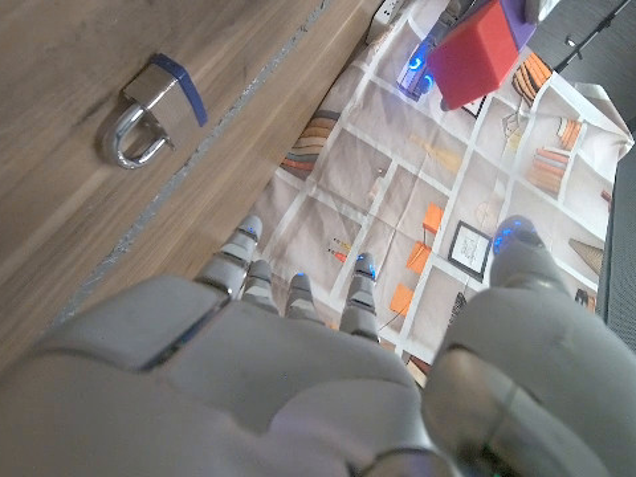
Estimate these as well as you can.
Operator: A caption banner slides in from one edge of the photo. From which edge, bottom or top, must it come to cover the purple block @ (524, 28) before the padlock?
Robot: top
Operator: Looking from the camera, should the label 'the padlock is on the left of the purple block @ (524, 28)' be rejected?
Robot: no
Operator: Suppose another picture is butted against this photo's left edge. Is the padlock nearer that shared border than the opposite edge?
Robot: yes
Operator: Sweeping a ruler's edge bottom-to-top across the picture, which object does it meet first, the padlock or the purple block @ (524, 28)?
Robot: the padlock
